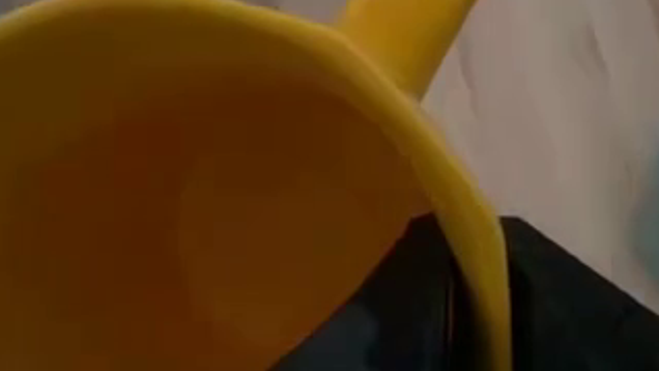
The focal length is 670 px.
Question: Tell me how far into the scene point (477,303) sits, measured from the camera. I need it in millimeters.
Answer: 80 mm

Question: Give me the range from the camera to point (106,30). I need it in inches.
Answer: 3.3 in

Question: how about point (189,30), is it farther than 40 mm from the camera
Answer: yes

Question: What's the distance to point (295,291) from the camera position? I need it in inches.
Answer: 5.4 in

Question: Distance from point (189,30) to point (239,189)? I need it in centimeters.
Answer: 5.4 cm

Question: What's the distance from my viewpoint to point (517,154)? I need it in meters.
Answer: 0.407 m

